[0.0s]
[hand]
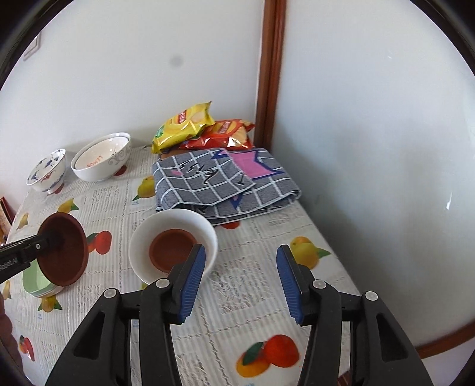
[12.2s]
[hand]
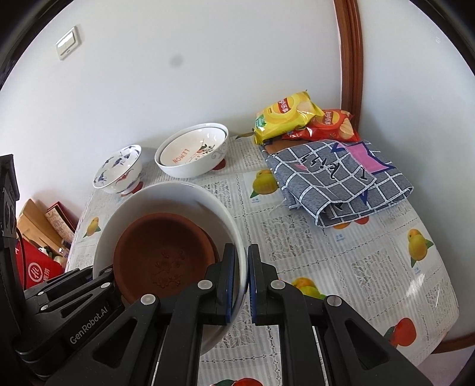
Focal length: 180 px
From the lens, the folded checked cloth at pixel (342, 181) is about 309 mm away.
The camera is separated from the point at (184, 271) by 117 mm.
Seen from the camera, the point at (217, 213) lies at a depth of 118 mm.
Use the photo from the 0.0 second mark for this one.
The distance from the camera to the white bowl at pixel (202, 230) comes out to 250 mm.
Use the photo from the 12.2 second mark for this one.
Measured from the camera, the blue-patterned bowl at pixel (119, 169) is 488 mm away.
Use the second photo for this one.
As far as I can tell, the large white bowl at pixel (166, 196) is 134 mm from the camera.
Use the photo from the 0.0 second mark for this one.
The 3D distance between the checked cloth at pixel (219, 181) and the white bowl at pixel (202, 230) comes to 135 mm.
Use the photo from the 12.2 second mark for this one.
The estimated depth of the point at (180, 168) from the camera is 368 mm.
